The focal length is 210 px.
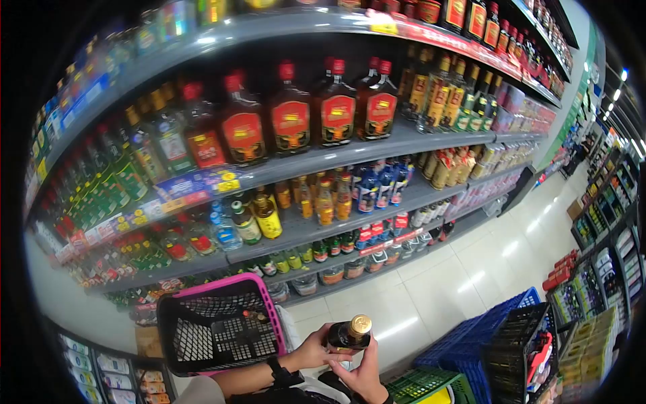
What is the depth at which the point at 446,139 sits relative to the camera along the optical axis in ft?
2.13

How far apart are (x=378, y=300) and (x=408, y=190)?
885 millimetres

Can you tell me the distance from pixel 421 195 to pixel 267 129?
30.31 inches

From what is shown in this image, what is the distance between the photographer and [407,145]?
58.6 cm

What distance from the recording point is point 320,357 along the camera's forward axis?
13.19 inches

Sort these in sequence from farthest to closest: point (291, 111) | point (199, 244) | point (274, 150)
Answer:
point (199, 244), point (274, 150), point (291, 111)

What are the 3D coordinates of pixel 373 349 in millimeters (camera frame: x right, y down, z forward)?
(69, 280, 337)

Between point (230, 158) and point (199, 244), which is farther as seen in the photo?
point (199, 244)

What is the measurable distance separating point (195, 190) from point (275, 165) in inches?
8.19

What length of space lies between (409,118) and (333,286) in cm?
108.3

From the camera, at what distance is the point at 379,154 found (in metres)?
0.57

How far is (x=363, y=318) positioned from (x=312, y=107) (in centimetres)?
41.5

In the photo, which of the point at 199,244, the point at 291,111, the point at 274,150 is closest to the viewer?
the point at 291,111

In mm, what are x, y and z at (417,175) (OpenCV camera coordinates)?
(398, -168, 995)

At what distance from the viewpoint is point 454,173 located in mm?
873

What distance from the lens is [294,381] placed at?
0.33m

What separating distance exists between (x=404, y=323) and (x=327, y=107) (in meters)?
1.42

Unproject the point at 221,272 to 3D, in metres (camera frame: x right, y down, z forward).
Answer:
(-0.507, 0.279, 0.760)

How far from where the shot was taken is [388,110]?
481mm

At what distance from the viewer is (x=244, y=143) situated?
1.314 feet

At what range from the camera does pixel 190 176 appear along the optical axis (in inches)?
15.02

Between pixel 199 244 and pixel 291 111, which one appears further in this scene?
pixel 199 244

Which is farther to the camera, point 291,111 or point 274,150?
point 274,150
